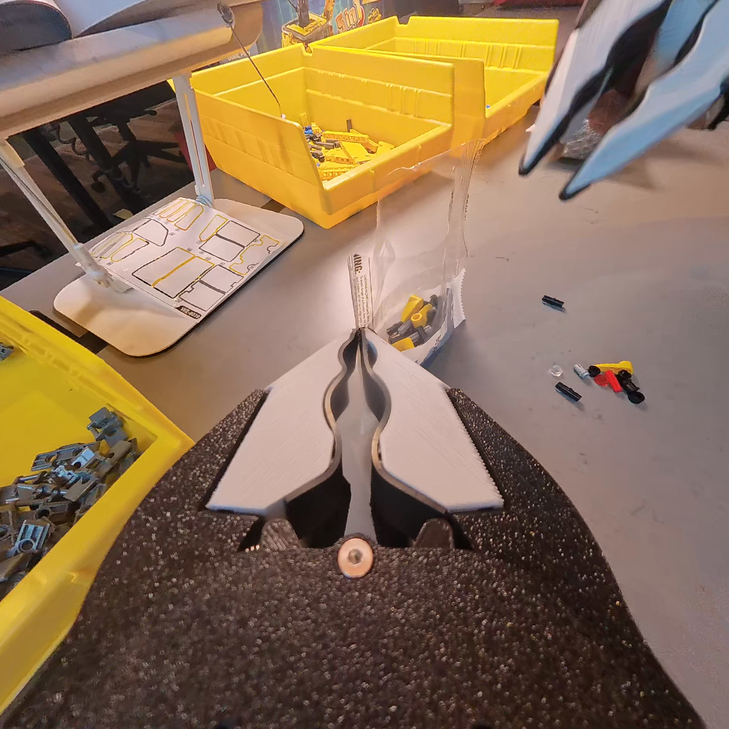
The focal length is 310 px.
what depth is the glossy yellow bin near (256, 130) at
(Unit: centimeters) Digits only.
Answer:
31.0
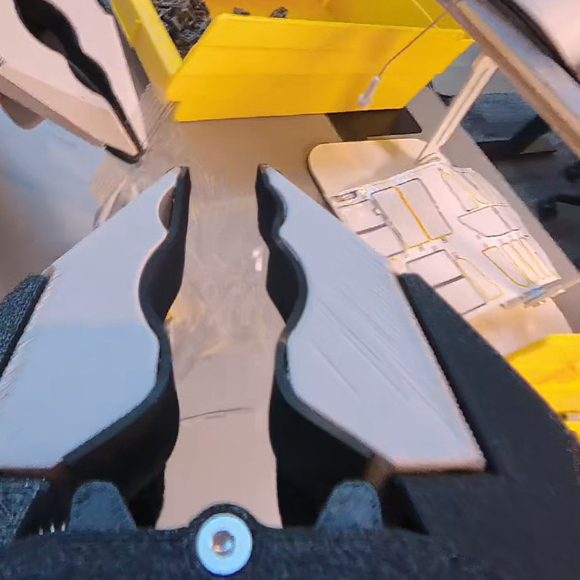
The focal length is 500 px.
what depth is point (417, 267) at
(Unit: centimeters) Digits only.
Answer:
38.5
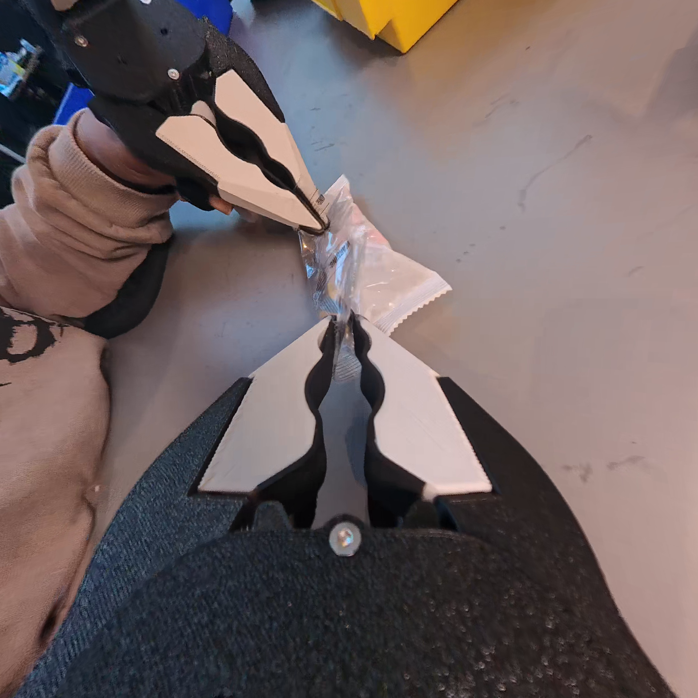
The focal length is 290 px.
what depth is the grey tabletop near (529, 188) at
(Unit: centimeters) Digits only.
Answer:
14.7
